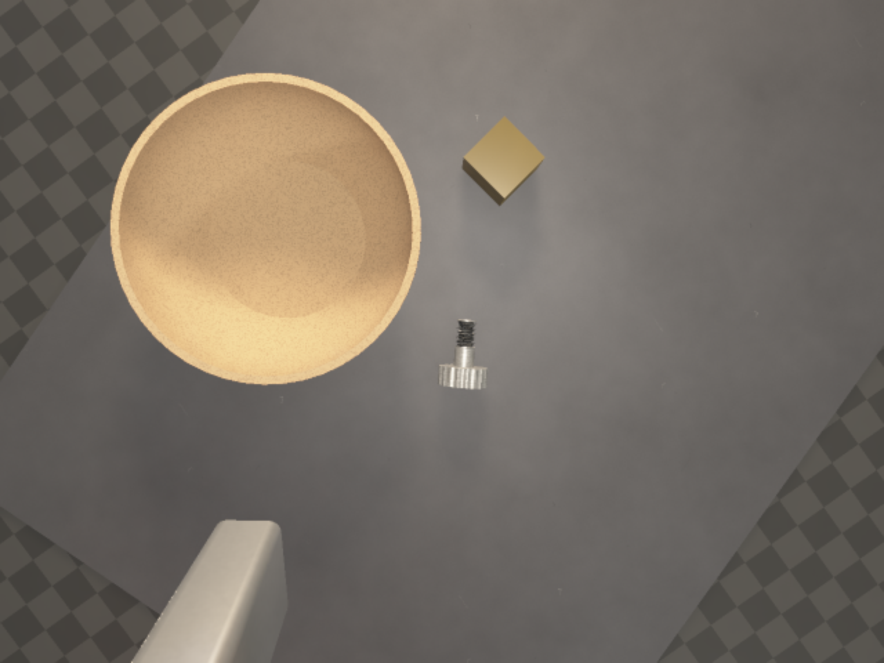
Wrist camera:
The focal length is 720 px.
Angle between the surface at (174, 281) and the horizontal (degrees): 52°
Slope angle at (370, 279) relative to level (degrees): 40°
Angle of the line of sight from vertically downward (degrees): 2°
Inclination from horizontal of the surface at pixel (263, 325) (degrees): 36°
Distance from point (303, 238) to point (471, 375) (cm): 12.7 centimetres
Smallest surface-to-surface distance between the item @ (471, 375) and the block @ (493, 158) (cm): 7.0 centimetres
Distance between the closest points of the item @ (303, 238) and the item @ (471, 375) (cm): 3.9 centimetres
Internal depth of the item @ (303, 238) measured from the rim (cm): 5.2 centimetres
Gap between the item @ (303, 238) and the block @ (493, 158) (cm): 3.5 centimetres
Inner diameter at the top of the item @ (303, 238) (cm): 15.1 centimetres
